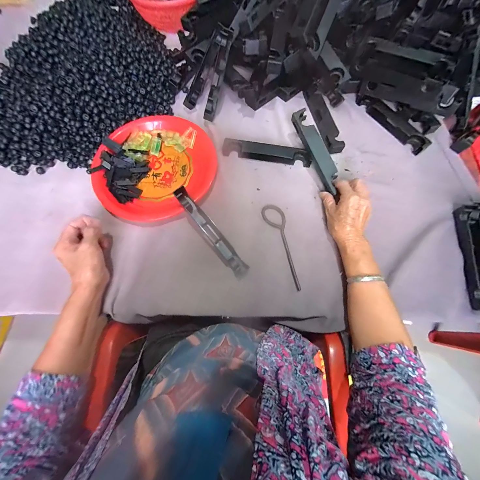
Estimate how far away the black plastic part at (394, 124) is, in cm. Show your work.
Opposite edges: (370, 102), (424, 149)
Actual size ≈ 17.2 cm
Apparent size = √((424 - 370)² + (149 - 102)²) = 72 px
Focal length ≈ 210 px
Distance from the camera = focal length · actual size / apparent size = 210 · 17.2 / 72 = 50.2 cm
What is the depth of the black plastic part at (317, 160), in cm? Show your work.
Opposite edges: (294, 112), (337, 199)
Actual size ≈ 20.4 cm
Apparent size = √((337 - 294)² + (199 - 112)²) = 97 px
Distance from the camera = focal length · actual size / apparent size = 210 · 20.4 / 97 = 44.2 cm
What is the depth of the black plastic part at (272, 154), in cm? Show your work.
Opposite edges: (222, 146), (310, 159)
Actual size ≈ 20.0 cm
Apparent size = √((310 - 222)² + (159 - 146)²) = 89 px
Distance from the camera = focal length · actual size / apparent size = 210 · 20.0 / 89 = 47.2 cm
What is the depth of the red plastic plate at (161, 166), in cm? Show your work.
Opposite edges: (90, 165), (218, 165)
Actual size ≈ 28.1 cm
Apparent size = 218 - 90 = 128 px
Distance from the camera = focal length · actual size / apparent size = 210 · 28.1 / 128 = 46.1 cm
